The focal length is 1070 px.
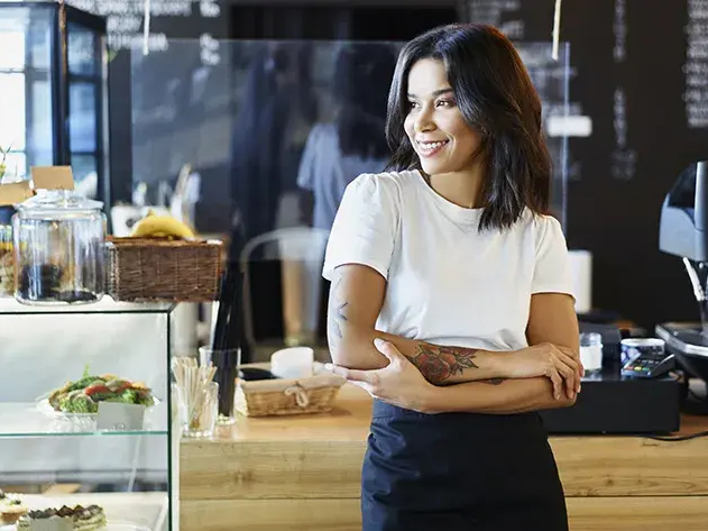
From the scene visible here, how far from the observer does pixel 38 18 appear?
3.58 m

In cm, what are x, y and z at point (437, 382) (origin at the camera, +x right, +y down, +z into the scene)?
(12, 17, 158)

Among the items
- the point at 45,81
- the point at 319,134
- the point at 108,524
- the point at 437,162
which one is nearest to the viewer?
the point at 437,162

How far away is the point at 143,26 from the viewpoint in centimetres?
510

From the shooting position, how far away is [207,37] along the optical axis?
4793mm

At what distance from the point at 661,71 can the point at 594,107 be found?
38 centimetres

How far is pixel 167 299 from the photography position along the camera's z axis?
2.00 metres

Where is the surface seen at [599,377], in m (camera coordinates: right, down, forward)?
(0.51, 0.23, 2.22)

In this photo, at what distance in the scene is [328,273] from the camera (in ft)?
5.41

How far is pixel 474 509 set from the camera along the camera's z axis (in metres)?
1.62

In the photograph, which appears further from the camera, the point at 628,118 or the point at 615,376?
the point at 628,118

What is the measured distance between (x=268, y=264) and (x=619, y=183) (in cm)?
179

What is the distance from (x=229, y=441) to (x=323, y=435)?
0.19 meters

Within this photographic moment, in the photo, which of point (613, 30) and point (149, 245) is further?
point (613, 30)

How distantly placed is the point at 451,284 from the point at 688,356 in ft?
3.41

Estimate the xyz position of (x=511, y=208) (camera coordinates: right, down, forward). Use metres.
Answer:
(0.24, -0.09, 1.63)

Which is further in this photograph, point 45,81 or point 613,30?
point 613,30

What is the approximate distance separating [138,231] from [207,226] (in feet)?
7.74

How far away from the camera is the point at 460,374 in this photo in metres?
1.58

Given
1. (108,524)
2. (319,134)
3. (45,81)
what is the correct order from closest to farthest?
(108,524) → (45,81) → (319,134)

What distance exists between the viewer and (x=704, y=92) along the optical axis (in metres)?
5.16

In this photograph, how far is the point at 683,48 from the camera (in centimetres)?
515

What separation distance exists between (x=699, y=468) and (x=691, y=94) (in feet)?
11.0
